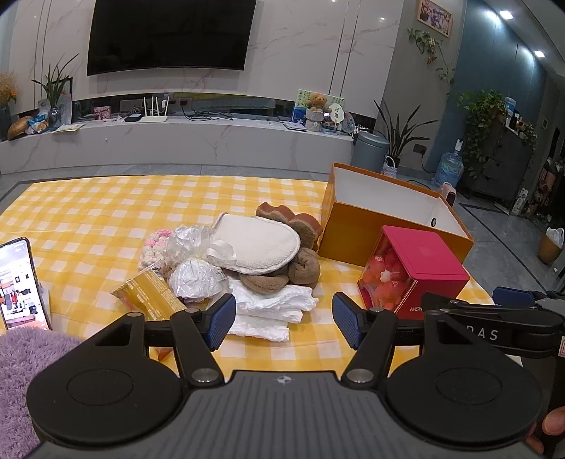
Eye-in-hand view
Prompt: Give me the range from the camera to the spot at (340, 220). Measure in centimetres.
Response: Looks like 44 cm.

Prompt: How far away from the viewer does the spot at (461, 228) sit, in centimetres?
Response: It's roughly 47 cm from the lens.

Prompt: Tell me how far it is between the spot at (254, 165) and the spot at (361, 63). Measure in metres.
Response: Best guess: 1.24 m.

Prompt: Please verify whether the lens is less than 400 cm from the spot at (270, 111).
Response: Yes.

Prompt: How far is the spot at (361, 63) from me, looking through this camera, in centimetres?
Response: Approximately 174 cm.

